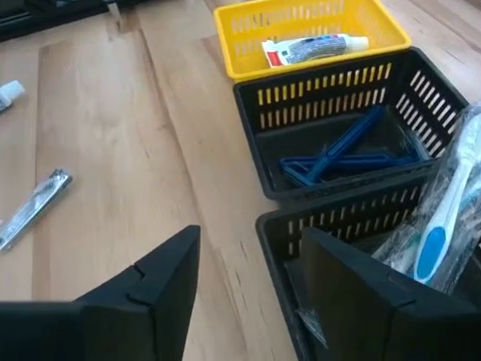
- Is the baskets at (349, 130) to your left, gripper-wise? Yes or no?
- No.
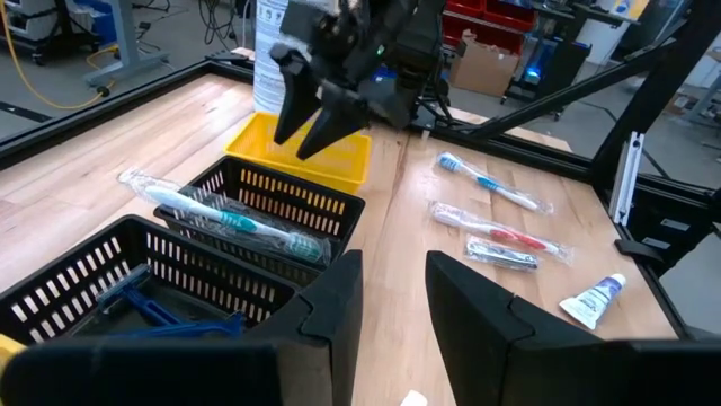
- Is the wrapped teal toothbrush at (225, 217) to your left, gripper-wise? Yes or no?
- Yes.
